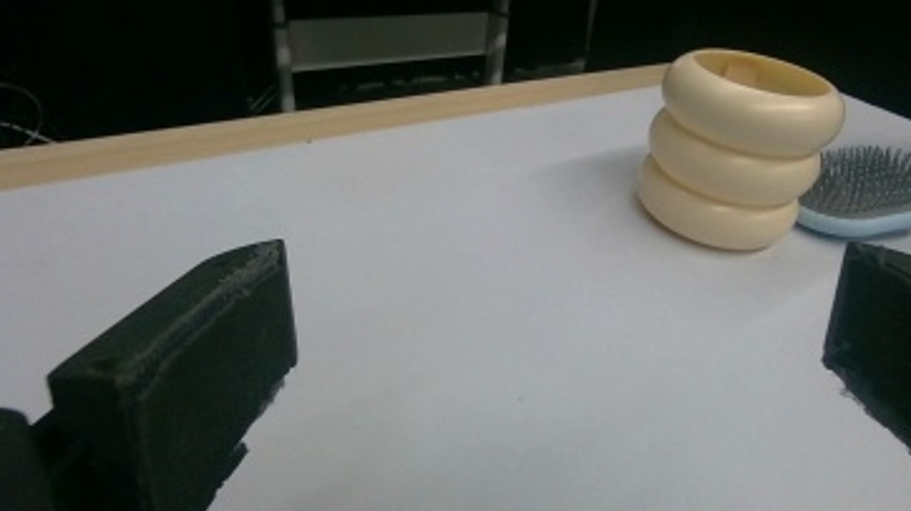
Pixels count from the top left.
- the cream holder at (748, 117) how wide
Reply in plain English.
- Roughly 3.7 inches.
